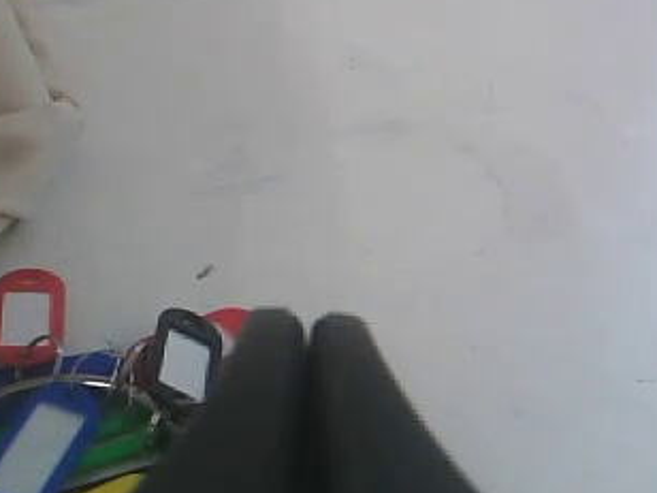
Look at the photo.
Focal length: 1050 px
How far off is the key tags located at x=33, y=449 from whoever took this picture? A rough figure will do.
Depth: 29 cm.
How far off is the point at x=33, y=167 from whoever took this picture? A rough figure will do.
Depth: 36 cm.
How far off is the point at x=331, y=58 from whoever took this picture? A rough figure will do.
Depth: 46 cm.
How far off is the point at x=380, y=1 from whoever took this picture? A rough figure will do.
Depth: 50 cm.
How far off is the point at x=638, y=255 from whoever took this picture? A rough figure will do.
Depth: 38 cm.
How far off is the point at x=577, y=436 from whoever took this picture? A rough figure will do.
Depth: 32 cm.
